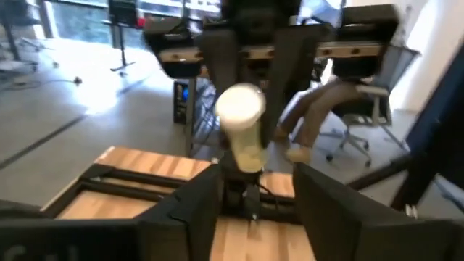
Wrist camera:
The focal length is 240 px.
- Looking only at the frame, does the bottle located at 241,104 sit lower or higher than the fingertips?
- Higher.
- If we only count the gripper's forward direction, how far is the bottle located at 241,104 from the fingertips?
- 31 millimeters.
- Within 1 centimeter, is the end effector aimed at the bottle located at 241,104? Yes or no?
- No.
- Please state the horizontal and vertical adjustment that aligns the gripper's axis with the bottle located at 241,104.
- Left by 7 millimeters, then up by 26 millimeters.
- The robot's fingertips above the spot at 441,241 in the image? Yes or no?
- Yes.
